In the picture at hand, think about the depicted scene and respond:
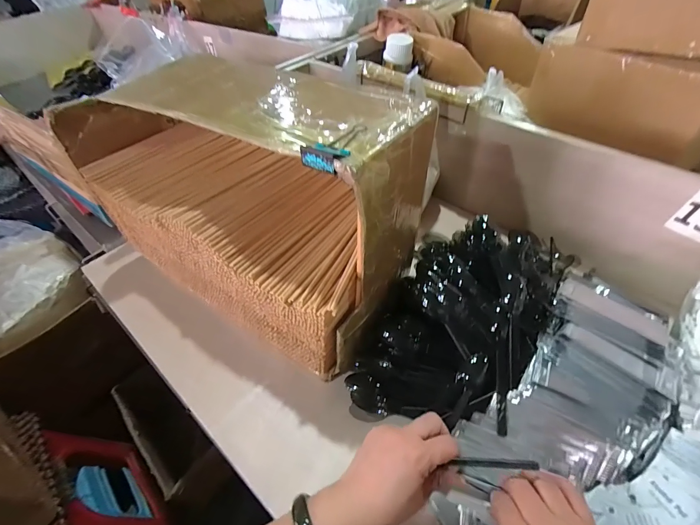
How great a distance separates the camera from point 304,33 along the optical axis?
93.2cm

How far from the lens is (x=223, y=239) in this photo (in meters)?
0.434

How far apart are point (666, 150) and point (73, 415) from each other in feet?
4.453

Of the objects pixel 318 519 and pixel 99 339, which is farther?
pixel 99 339

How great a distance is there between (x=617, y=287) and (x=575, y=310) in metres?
0.219

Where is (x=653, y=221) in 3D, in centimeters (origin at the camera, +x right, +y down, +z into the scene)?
(46.6, -6.4, 51.2)

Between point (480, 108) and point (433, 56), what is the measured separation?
0.391m

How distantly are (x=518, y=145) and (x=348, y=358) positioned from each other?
45.6 cm

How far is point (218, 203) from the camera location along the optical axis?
46.7 cm

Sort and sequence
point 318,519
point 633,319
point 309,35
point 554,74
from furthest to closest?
point 309,35, point 554,74, point 633,319, point 318,519

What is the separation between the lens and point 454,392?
0.436 meters

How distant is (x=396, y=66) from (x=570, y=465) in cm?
88.9

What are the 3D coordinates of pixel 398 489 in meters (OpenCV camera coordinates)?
(0.044, 0.206, 0.303)

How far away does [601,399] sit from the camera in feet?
1.276

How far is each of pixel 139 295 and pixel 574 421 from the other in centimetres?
70.0

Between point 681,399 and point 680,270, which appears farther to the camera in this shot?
point 680,270

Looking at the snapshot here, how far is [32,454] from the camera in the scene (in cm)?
56.6

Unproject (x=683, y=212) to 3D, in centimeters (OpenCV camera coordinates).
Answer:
(46.5, -7.0, 46.6)

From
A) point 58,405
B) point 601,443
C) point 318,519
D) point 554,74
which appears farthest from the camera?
point 58,405

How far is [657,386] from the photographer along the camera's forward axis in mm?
375

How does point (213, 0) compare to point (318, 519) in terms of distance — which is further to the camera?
point (213, 0)

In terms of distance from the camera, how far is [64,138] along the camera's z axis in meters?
0.497

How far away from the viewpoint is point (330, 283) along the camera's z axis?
390 mm
